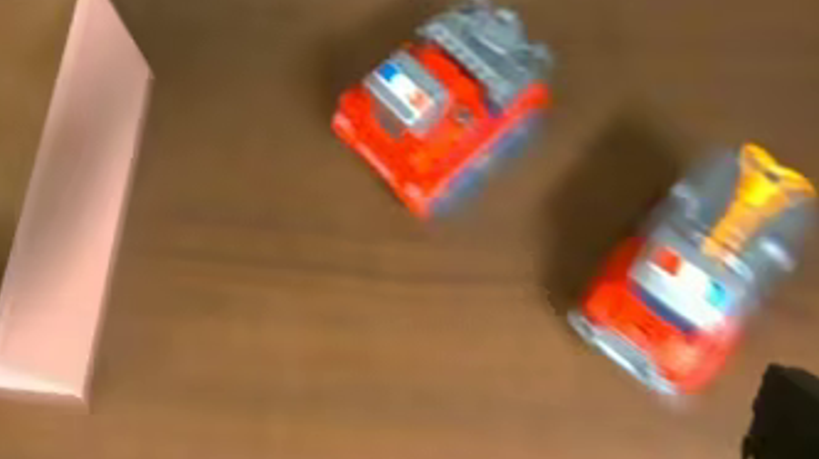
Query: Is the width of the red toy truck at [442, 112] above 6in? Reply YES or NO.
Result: NO.
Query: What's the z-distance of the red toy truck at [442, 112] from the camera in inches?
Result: About 14.6in.
